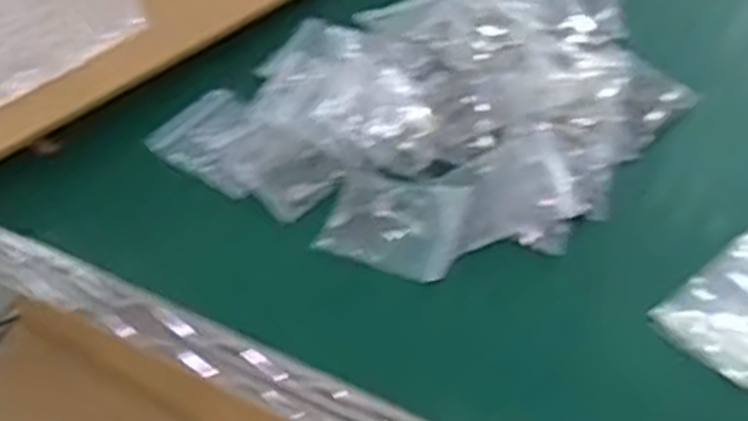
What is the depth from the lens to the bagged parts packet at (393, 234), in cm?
52.8
